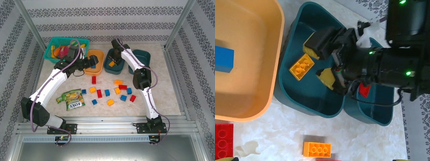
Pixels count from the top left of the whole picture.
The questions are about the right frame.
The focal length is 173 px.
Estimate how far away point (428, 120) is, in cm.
67.3
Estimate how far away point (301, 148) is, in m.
0.38
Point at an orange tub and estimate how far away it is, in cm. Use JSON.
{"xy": [260, 55], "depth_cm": 34.8}
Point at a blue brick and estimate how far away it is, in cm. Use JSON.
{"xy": [219, 58], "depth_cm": 27.3}
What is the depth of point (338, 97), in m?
0.40
